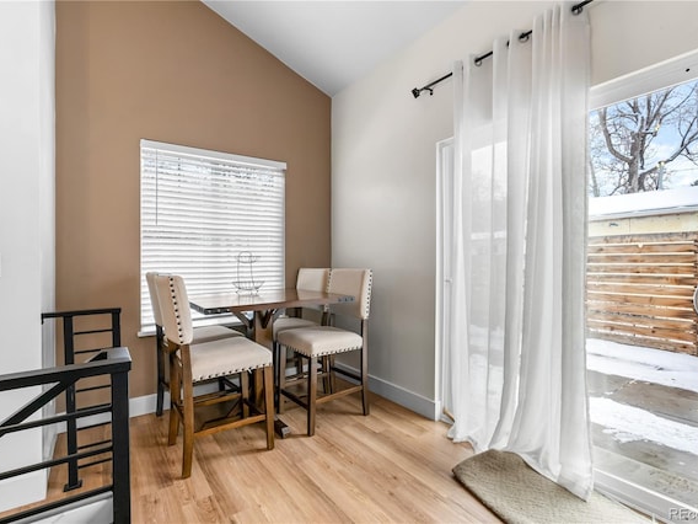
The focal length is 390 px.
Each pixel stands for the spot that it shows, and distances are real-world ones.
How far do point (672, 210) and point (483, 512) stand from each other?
152cm

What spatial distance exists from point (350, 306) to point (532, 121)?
170 centimetres

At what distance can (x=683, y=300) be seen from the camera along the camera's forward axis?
155cm

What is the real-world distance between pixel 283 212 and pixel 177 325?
1691mm

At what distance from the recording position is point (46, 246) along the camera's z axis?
7.11 feet

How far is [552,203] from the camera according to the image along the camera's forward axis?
1.84 metres

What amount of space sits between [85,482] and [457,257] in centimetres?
233

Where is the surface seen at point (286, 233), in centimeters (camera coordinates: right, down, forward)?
(-56, -26, 348)

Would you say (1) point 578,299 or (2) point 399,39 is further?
(2) point 399,39

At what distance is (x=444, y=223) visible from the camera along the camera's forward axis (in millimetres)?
2621

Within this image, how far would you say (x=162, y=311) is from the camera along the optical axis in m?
2.17

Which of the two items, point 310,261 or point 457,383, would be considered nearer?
point 457,383

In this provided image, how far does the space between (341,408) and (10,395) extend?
1.87 meters

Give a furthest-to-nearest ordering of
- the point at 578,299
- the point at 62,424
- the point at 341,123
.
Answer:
the point at 341,123, the point at 62,424, the point at 578,299

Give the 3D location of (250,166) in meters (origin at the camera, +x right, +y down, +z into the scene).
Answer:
(-0.83, -0.80, 3.27)

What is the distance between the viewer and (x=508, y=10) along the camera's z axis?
2097mm

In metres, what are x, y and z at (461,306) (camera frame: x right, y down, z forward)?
(0.70, 0.28, 2.39)

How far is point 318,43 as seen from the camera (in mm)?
3059

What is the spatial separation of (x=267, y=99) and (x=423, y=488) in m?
3.09

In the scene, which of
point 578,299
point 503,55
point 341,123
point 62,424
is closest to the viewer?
point 578,299

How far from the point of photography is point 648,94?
166 centimetres

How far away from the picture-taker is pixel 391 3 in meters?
2.53
